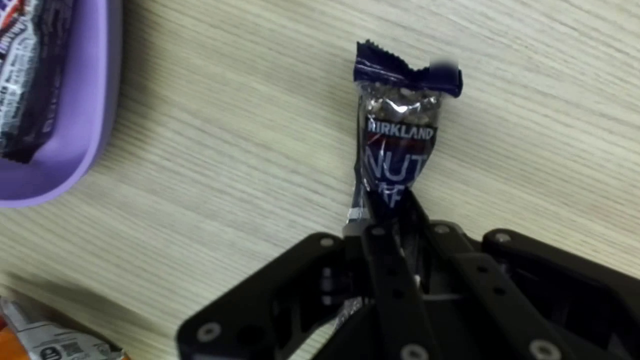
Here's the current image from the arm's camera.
Tell me how far into the scene the spot at (328, 161) sits, measured from the camera. (Unit: centimeters) Answer in JSON. Answer: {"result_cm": 19.1}
depth of the dark blue Kirkland nut bar at (400, 129)
(Unit: centimeters) Answer in JSON. Answer: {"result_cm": 14.3}
Tell me the distance from the viewpoint to the spot at (417, 26). (Unit: centimeters) Answer in JSON. Answer: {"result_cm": 16.8}
I want to know how far the spot at (417, 26) is from the dark blue Kirkland nut bar at (400, 129). (Unit: centimeters) Answer in JSON. Answer: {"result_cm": 5.8}
Tell me if the spot at (253, 301) is farther away than the spot at (394, 142). Answer in JSON. Answer: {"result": false}
Find the distance between the spot at (172, 181) and the camera. (Unit: centimeters) Answer in JSON. Answer: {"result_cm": 20.3}
